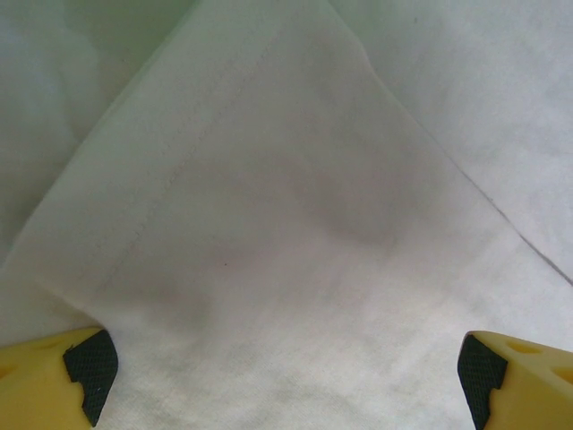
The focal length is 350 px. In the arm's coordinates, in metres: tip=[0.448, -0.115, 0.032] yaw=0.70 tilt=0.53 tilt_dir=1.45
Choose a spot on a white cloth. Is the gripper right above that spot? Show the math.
White cloth: pixel (269, 225)
Going straight down, the gripper lands at: (261, 323)
Offset right in the image ≈ 0.002 m
Offset up in the image ≈ 0.031 m
Image right, in the arm's axes = (cos(yaw), sin(yaw)) = (cos(0.70), sin(0.70)) = (0.765, 0.644)
Image up, in the arm's axes = (-sin(yaw), cos(yaw)) = (-0.644, 0.765)
Move = offset right * image right + offset up * image up = 0.002 * (0.765, 0.644) + 0.031 * (-0.644, 0.765) = (-0.018, 0.025) m
Goal = tip + move = (0.448, -0.115) + (-0.018, 0.025) = (0.430, -0.090) m
Length of the move = sqrt((-0.018)^2 + 0.025^2) = 0.031 m
Lined up (within 0.02 m)? 0.031 >= 0.02, so no
